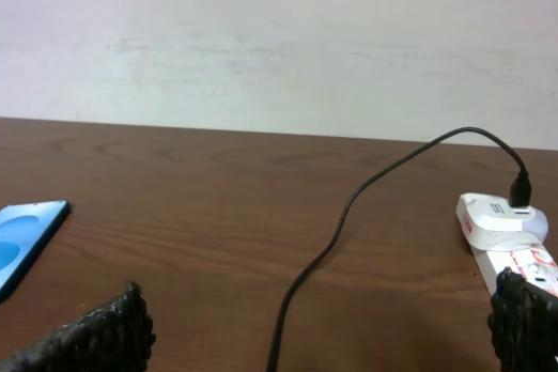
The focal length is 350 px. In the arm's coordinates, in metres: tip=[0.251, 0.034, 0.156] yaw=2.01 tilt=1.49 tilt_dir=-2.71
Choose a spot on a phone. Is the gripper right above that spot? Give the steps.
Phone: at (10, 241)
Where the gripper would land: below the picture
Offset right in the picture: about -0.316 m
Offset up in the picture: about 0.223 m
Picture right, in the arm's axes = (cos(yaw), sin(yaw)) = (cos(2.01), sin(2.01)) = (-0.425, 0.905)
Picture up, in the arm's axes = (-sin(yaw), cos(yaw)) = (-0.905, -0.425)
Move = offset right * picture right + offset up * picture up = -0.316 * (-0.425, 0.905) + 0.223 * (-0.905, -0.425) = (-0.068, -0.381) m
New position = tip + move = (0.251, 0.034) + (-0.068, -0.381) = (0.183, -0.347) m
Distance to move = sqrt((-0.068)^2 + (-0.381)^2) = 0.387 m
Lined up (within 0.02 m)? 0.387 >= 0.02, so no
